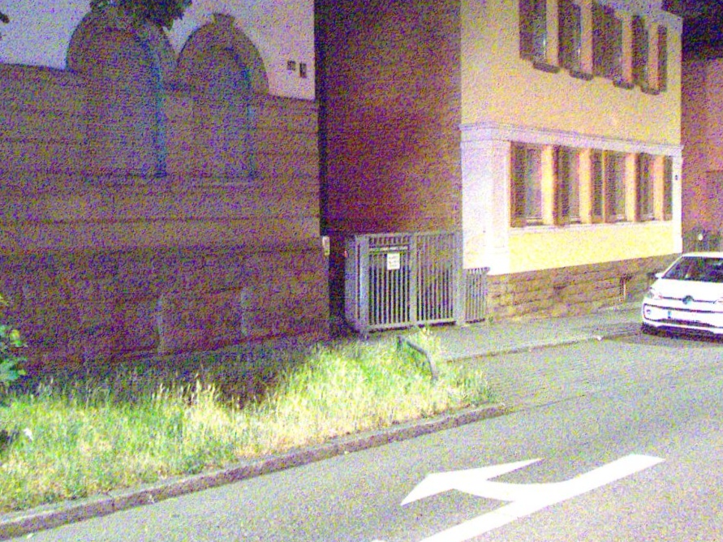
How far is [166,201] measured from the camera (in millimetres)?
9415

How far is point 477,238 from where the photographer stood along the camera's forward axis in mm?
15675

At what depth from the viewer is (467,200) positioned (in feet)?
51.7

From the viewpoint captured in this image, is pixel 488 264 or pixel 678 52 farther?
pixel 678 52

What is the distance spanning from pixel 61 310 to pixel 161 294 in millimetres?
1437

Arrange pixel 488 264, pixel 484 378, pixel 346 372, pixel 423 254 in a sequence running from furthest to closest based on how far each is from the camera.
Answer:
pixel 423 254 > pixel 488 264 > pixel 484 378 > pixel 346 372

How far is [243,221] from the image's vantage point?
10.4 meters

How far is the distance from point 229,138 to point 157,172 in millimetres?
1283

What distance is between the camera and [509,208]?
15837 millimetres

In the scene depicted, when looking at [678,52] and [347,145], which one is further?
[678,52]

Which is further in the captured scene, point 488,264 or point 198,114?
point 488,264

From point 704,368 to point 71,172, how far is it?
8202 millimetres

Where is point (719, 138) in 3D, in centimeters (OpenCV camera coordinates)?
(1007, -373, 2592)

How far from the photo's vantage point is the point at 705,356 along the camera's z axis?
12.7m

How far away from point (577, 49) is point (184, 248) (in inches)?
472

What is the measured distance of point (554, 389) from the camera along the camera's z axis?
9.28m

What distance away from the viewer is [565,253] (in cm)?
1764

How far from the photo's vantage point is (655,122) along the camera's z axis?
69.2 ft

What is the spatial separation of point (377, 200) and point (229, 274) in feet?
23.9

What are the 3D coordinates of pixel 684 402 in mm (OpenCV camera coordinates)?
(3116, 1248, 8905)

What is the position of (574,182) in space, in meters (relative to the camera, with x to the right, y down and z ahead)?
(4.21, -1.76, 17.65)

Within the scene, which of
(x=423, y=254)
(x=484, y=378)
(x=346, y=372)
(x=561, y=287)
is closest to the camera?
(x=346, y=372)

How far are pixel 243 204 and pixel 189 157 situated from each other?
1041mm
